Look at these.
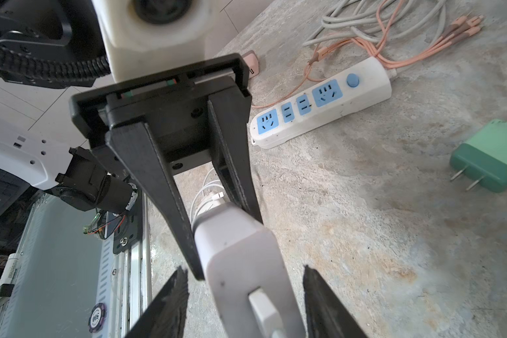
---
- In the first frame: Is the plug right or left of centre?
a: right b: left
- a: right
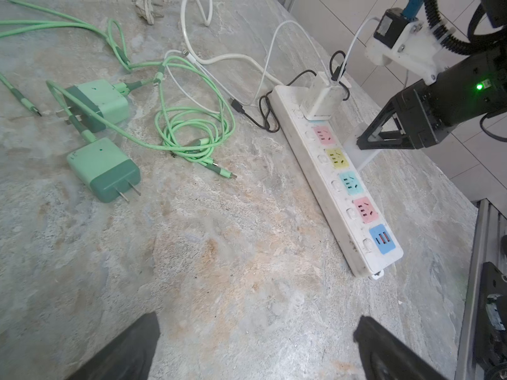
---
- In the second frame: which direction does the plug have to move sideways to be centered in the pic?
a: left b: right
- b: right
